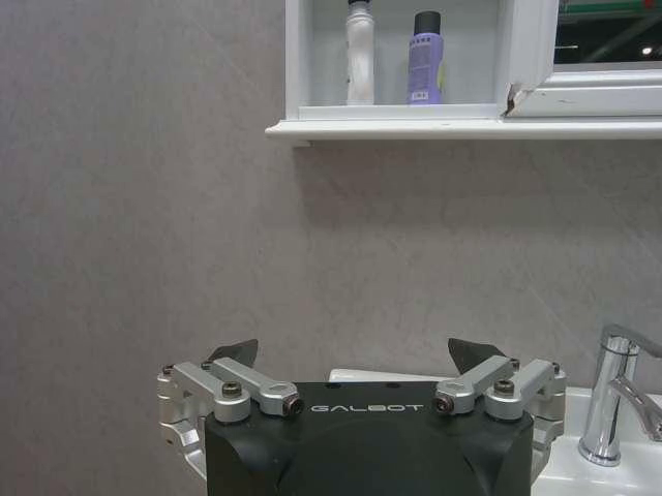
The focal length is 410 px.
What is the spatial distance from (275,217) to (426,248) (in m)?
0.246

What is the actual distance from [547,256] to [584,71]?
257 mm

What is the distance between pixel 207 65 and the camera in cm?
64.4

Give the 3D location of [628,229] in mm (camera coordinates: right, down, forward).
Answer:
(424, -36, 578)

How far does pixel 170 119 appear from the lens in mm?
667

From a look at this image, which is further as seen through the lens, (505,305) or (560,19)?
(505,305)

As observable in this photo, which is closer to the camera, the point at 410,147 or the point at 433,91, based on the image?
the point at 433,91

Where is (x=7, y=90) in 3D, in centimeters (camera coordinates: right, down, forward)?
(-57.7, -29.2, 70.8)

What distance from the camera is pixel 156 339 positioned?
736 mm

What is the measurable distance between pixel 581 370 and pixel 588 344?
0.043 m

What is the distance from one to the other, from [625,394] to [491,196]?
1.006ft

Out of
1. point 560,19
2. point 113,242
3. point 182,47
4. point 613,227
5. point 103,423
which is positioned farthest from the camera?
point 103,423

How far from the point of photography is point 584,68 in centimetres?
47.0

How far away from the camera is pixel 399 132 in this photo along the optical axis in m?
0.497

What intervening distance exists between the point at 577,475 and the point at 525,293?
24.9 cm

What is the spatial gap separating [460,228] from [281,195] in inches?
11.21

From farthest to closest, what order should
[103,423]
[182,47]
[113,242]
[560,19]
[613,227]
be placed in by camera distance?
[103,423], [113,242], [182,47], [613,227], [560,19]

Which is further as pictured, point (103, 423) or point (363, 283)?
point (103, 423)

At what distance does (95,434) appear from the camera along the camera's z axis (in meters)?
0.794

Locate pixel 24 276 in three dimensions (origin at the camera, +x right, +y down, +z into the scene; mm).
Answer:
(-590, 41, 763)

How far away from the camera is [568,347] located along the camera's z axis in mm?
618

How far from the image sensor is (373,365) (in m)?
0.672

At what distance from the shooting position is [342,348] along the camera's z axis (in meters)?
0.677
